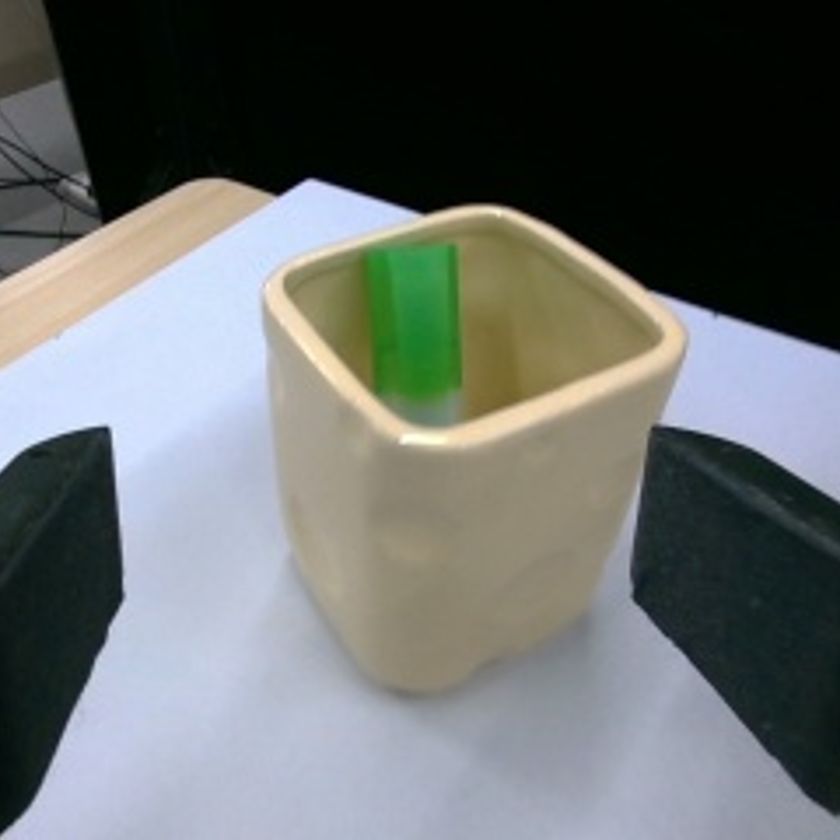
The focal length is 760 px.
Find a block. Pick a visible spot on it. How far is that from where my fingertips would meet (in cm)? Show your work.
Where the fingertips would meet: at (379, 470), depth ≈ 11.4 cm
Block: at (414, 323), depth ≈ 20.1 cm
Ahead = object depth − fingertip depth = 20.1 − 11.4 = 8.7 cm
Right of the fingertips ≈ 1.7 cm
Down from the fingertips ≈ -3.3 cm
Straight-line distance = √(ahead² + right² + down²) = √(8.7² + 1.7² + (-3.3)²) = 9.5 cm
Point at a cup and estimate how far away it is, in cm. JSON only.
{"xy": [467, 470], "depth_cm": 16.0}
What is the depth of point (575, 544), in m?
0.201
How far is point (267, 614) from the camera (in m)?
0.260
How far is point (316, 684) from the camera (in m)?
0.240
